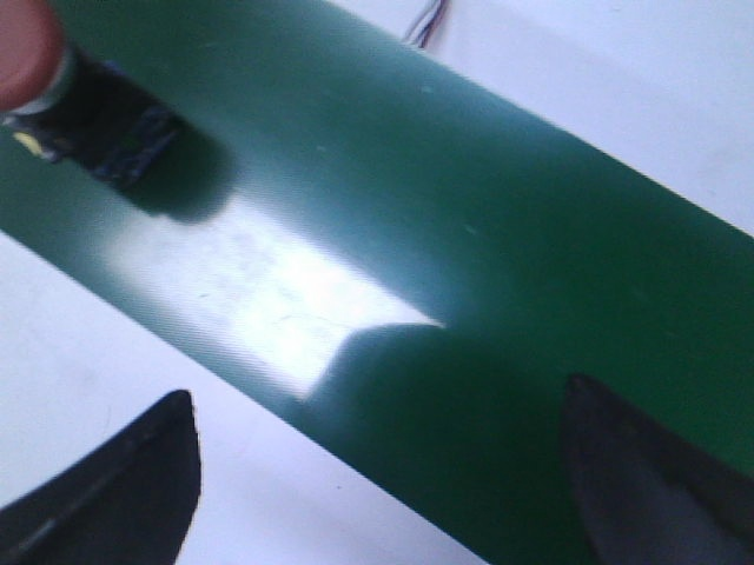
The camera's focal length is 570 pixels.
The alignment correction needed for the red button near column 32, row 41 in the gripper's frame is 8.4 cm left and 7.3 cm up.
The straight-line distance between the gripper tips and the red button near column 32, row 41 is 12.3 cm.
